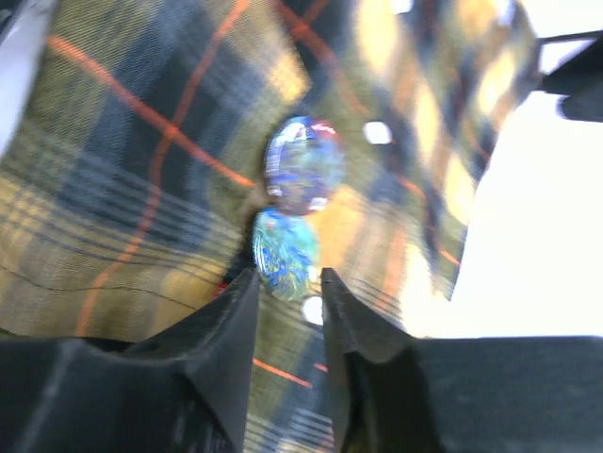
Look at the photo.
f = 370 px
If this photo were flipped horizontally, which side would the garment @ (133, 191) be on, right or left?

right

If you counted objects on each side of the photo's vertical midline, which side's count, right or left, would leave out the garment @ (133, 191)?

right

